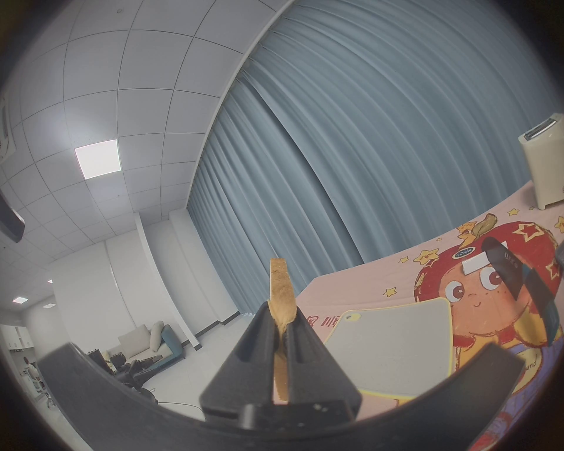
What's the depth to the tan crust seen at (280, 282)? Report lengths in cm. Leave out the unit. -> 9.5
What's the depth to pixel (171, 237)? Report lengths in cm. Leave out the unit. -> 324.5
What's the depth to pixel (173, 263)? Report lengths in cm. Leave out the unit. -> 304.6
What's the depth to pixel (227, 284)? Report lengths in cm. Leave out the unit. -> 309.6
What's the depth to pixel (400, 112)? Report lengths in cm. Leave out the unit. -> 62.9
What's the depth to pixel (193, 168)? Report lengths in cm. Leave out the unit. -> 246.1
